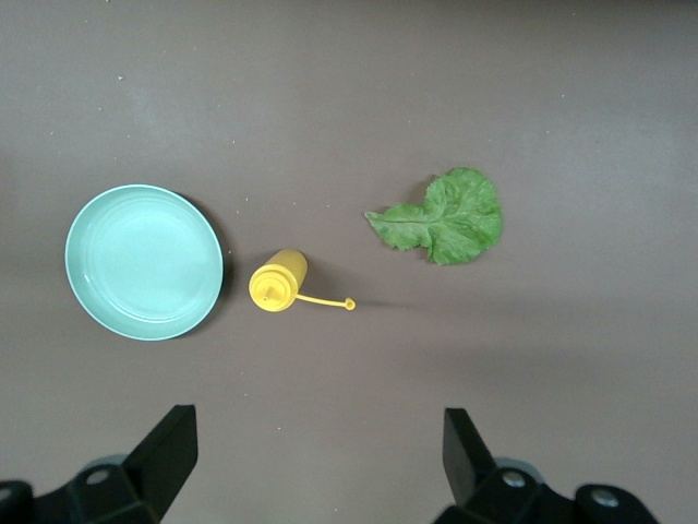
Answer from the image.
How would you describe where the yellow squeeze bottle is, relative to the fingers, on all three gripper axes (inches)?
2.2 to the left, 0.6 up, 9.5 forward

